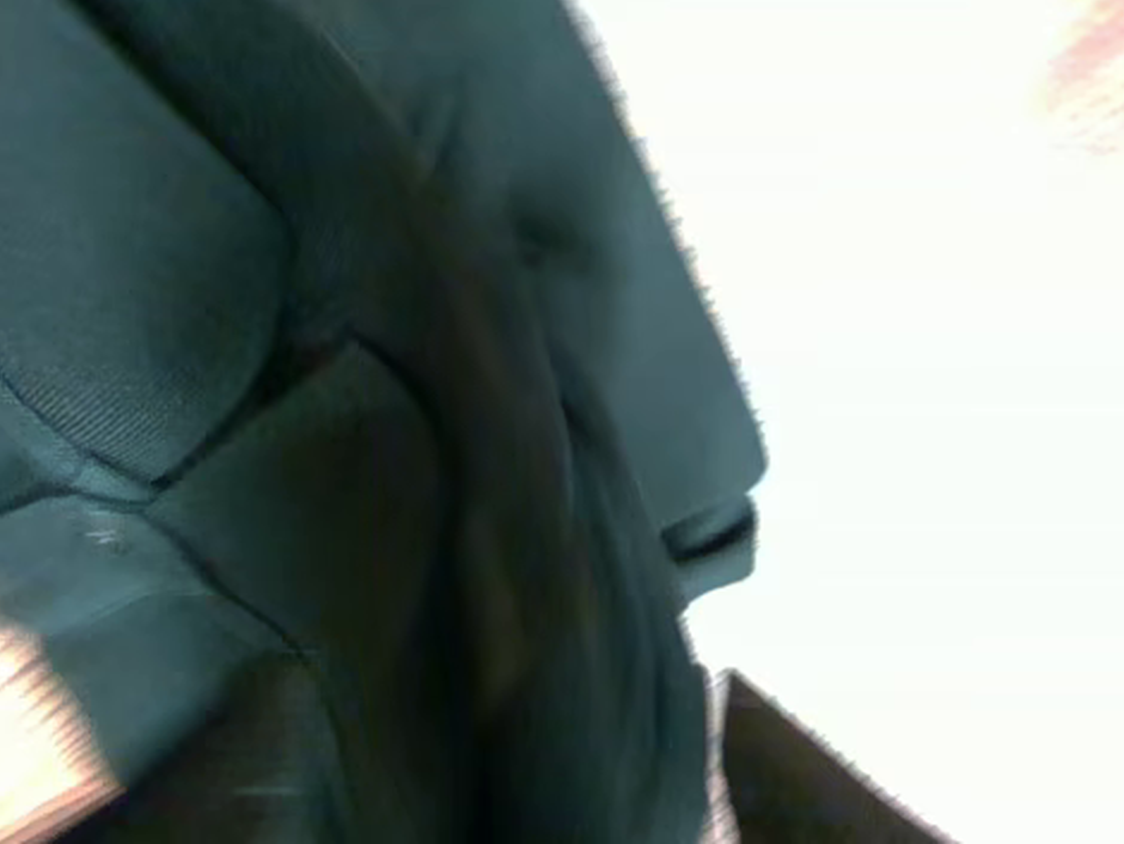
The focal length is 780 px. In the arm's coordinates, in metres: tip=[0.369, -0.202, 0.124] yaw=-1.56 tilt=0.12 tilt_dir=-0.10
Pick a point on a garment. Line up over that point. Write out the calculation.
Garment: pixel (264, 319)
Where the gripper would land: (506, 426)
Error right in the picture ≈ -0.056 m
Error up in the picture ≈ 0.026 m
Picture right, in the arm's axes = (cos(yaw), sin(yaw)) = (cos(-1.56), sin(-1.56)) = (0.011, -1.000)
Picture up, in the arm's axes = (-sin(yaw), cos(yaw)) = (1.000, 0.011)
Move = error right × picture right + error up × picture up = -0.056 × (0.011, -1.000) + 0.026 × (1.000, 0.011) = (0.025, 0.056) m
New position = tip + move = (0.369, -0.202) + (0.025, 0.056) = (0.394, -0.146) m
Distance to move = √(0.025² + 0.056²) = 0.061 m
Lined up already (within 0.02 m)? 0.061 ≥ 0.02, so no
